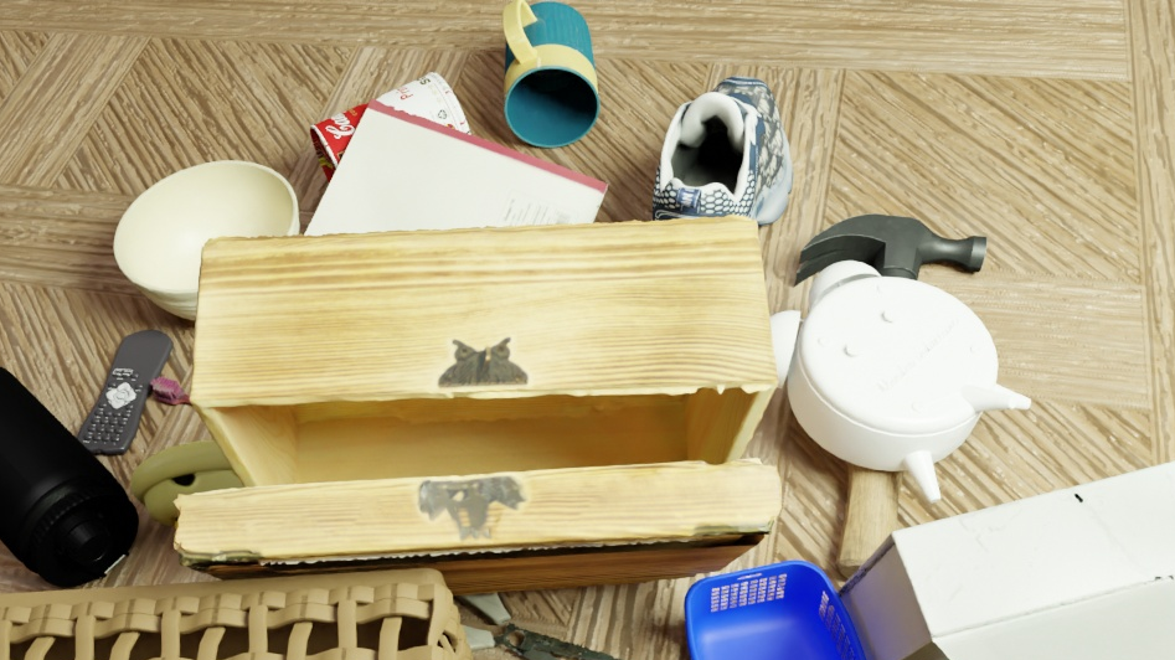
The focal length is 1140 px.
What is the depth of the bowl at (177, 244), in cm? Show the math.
Endpoints: (133, 285), (273, 169)
Real span ~ 14.9 cm
Span in pixels = sqrt((273 - 133)**2 + (285 - 169)**2) = 182 px
Depth = focal length * real span / span in pixels = 1140 * 14.9 / 182 = 93.3 cm
